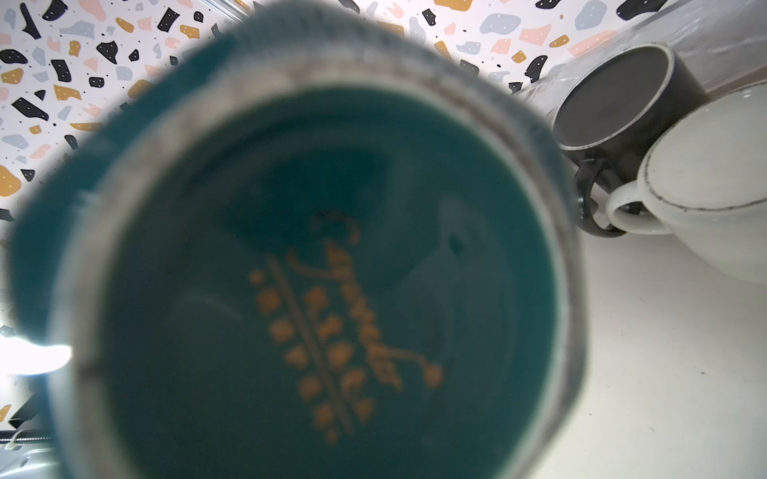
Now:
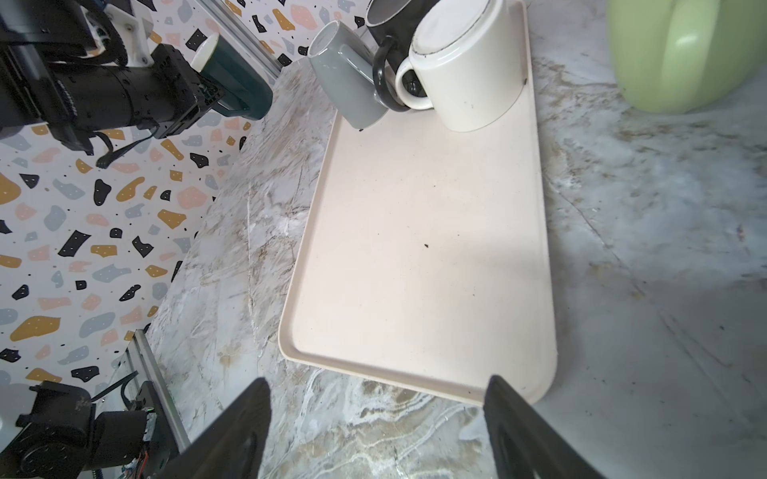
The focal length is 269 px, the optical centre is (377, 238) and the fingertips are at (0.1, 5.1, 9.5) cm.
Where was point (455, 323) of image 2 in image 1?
out of view
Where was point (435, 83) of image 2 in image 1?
[698, 238]
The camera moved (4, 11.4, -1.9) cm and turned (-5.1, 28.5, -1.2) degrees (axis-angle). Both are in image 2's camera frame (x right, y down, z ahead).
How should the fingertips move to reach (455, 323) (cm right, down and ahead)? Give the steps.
Same point in image 1: out of view, so can't triangulate
Depth ≈ 20.8 cm
Right of the camera ≈ 6.0 cm
Down from the camera ≈ 6.2 cm
From the fingertips = (right, down, depth) − fingertips = (6.0, 6.2, 20.8) − (0.1, 5.1, 9.5) = (5.9, 1.1, 11.3) cm
Would closing now pinch that exact spot? no
